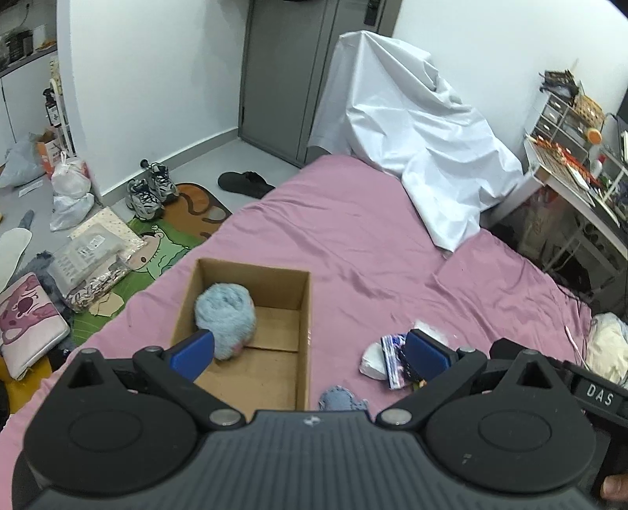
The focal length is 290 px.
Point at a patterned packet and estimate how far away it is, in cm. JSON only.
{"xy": [393, 353], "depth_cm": 35.1}
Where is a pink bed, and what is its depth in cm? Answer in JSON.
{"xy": [353, 235], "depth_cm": 55.0}
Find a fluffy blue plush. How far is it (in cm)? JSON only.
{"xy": [226, 314], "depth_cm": 33.7}
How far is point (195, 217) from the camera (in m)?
1.14
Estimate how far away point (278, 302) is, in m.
0.41
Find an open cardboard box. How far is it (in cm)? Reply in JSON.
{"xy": [304, 314], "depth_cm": 35.5}
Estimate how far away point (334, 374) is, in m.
0.38
